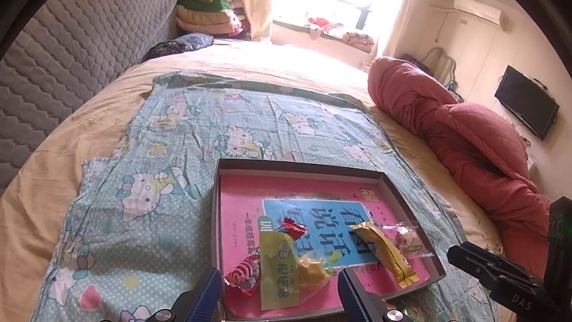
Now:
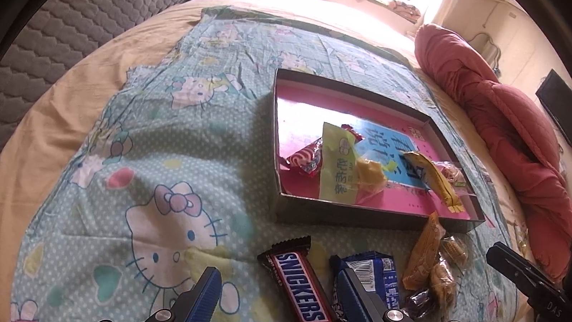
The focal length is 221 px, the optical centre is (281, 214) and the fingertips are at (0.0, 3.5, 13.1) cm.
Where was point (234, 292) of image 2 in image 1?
out of view
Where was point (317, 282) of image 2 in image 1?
out of view
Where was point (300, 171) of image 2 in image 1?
[240, 290]
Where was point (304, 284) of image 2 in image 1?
out of view
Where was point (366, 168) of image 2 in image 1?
[306, 271]
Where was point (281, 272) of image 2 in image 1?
out of view
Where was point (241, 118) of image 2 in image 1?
[186, 226]
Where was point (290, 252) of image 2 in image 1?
out of view
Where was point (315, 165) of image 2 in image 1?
[254, 281]
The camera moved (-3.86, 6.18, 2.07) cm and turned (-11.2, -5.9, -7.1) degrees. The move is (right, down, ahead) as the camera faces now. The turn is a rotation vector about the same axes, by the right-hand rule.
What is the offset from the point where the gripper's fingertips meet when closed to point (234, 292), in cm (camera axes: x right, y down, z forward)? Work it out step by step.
Same point in image 1: out of view, so can't triangulate
Depth by eye ~ 14.1 cm
Right of the camera ~ -3.2 cm
Down from the camera ~ 5.3 cm
Offset = (right, down, depth) - fingertips = (-3.2, 5.3, 14.1) - (0.0, 3.5, 13.1) = (-3.2, 1.8, 1.0) cm
If I closed now, would that point be between the fingertips? no
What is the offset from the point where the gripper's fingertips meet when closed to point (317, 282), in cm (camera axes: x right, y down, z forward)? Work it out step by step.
Same point in image 1: out of view, so can't triangulate
Depth by eye ~ 14.6 cm
Right of the camera ~ 2.4 cm
Down from the camera ~ 4.7 cm
Offset = (right, down, depth) - fingertips = (2.4, 4.7, 14.6) - (0.0, 3.5, 13.1) = (2.4, 1.2, 1.5) cm
If I closed now, would that point be between the fingertips? maybe
